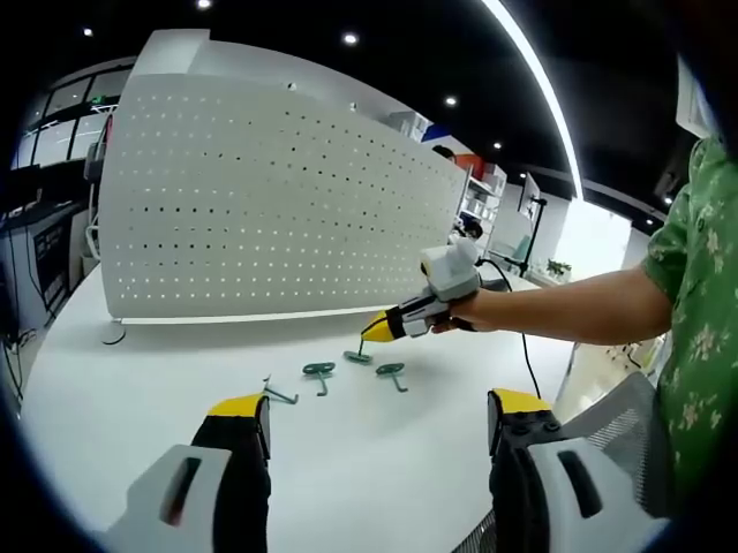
(1) Find the depth of point (x=476, y=351).
[1] 1.75 meters
[2] 0.91 meters
[3] 0.47 meters
[4] 3.39 meters
Solution: 3
(2) Tell me by how much point (x=494, y=212) is farther from the camera than point (x=488, y=461).
[1] 4.07 meters
[2] 2.81 meters
[3] 1.94 meters
Solution: 1
(3) Say the depth of point (x=241, y=290).
[1] 0.17 meters
[2] 0.35 meters
Solution: 2
